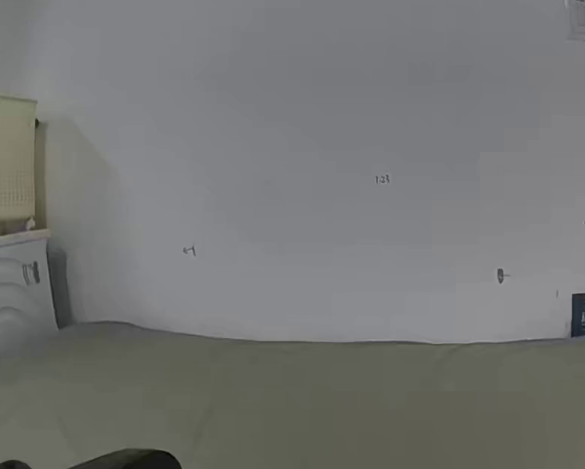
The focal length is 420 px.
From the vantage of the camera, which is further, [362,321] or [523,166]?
[362,321]

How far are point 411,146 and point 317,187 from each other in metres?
0.297

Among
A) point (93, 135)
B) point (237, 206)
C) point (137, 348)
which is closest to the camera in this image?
point (137, 348)

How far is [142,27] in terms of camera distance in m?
1.428

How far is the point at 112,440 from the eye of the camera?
67.9 centimetres

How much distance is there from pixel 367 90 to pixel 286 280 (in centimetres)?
61.0

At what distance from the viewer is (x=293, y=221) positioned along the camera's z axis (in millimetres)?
1282

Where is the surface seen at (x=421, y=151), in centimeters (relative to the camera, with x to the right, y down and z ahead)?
(35.7, -23.8, 114.8)

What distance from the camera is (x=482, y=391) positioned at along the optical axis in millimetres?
760

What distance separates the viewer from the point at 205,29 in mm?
1341

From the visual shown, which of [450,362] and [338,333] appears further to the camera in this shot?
[338,333]

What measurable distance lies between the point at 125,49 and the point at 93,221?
63.0 cm

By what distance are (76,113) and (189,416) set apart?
1300 mm

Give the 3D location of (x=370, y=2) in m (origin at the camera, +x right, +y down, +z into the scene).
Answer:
(0.195, -0.703, 1.160)

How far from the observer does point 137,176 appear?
4.814 feet

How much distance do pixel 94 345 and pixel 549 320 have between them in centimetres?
136.4

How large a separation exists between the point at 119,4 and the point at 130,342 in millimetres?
1216

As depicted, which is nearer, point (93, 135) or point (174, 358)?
point (174, 358)

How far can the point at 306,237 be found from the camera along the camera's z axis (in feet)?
4.176

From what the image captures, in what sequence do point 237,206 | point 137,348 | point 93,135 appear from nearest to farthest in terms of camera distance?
point 137,348
point 237,206
point 93,135

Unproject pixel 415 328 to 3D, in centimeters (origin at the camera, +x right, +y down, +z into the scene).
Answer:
(35.2, 27.5, 118.4)

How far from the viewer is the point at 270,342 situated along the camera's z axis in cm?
123.0

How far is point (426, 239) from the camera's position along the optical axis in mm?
1160
